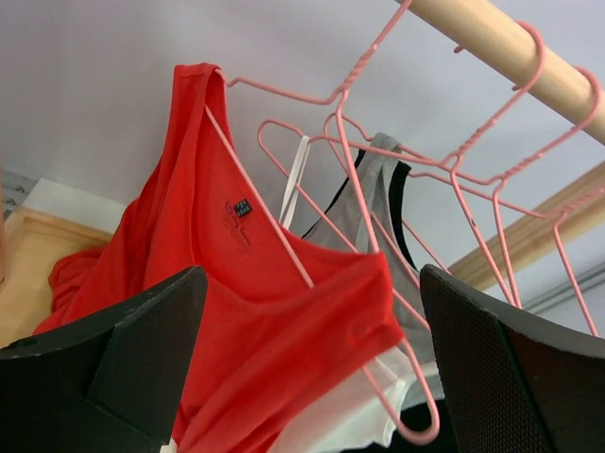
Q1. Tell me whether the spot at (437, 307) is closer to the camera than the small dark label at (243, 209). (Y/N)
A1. Y

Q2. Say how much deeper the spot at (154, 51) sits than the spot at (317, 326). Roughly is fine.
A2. 8 in

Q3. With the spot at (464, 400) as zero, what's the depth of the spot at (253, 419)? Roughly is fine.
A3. 8 in

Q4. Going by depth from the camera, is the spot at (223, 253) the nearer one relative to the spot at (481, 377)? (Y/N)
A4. N

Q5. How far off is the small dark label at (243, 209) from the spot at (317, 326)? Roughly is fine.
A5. 6 in

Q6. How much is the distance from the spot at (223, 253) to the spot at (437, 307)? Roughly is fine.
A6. 12 in

